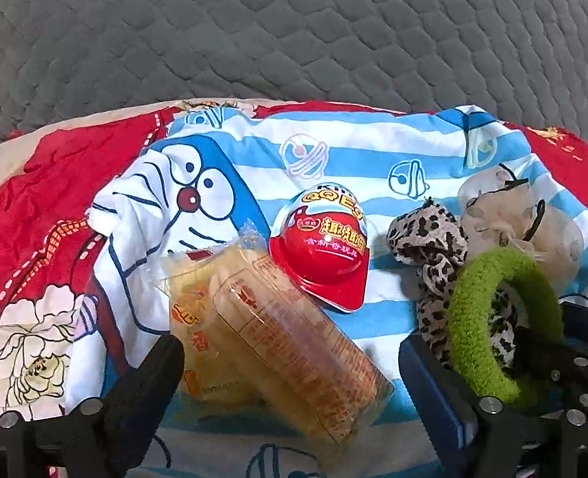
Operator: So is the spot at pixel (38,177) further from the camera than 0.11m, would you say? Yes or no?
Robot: Yes.
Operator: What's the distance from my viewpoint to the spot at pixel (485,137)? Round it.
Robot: Roughly 0.22m.
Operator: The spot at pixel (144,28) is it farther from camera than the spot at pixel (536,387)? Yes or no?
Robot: Yes.
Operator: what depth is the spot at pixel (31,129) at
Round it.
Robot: Roughly 0.40m.
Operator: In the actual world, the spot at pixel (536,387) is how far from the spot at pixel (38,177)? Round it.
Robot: Roughly 0.42m.
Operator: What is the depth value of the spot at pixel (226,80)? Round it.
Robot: Roughly 0.42m.
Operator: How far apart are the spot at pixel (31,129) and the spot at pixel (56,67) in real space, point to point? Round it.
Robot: Roughly 0.12m.
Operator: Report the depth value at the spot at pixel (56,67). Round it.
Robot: Roughly 0.35m.
